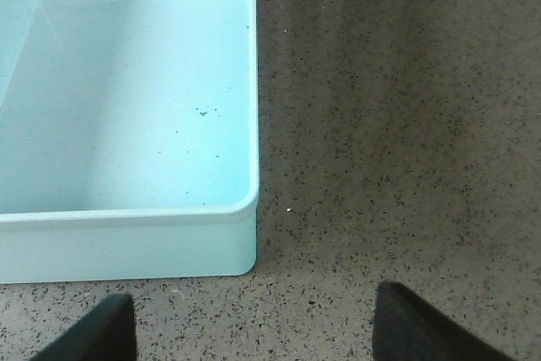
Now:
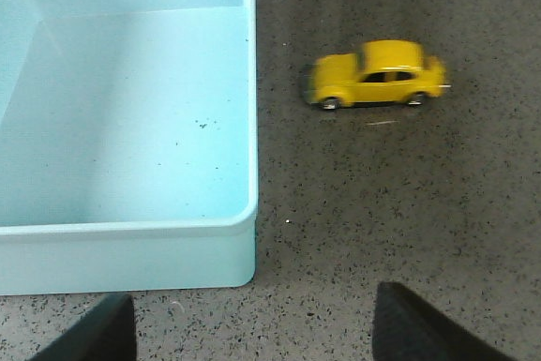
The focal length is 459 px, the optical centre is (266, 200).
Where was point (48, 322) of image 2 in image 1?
[48, 310]
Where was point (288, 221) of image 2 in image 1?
[289, 210]
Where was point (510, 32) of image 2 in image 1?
[514, 18]
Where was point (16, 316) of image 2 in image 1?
[16, 304]
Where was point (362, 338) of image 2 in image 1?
[363, 327]
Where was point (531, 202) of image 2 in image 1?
[534, 190]
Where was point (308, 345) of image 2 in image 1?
[308, 333]
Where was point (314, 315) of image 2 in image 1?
[315, 303]
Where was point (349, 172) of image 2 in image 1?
[350, 160]
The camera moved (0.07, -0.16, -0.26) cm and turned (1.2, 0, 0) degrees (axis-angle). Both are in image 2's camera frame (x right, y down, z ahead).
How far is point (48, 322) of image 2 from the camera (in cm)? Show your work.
In image 1: (48, 310)
Lens distortion: small
Corrected for the turn = (48, 310) rotated by (-1.2, 0, 0) degrees = (47, 320)
Shift in y = 320 - 322 = -2 px, too small to triangulate
Estimated depth ≈ 30.3 cm
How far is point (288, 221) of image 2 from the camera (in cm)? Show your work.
In image 1: (289, 210)
Lens distortion: small
Corrected for the turn = (289, 210) rotated by (-1.2, 0, 0) degrees = (289, 220)
Shift in x = 289 - 288 = 1 px, too small to triangulate
Estimated depth ≈ 33.2 cm
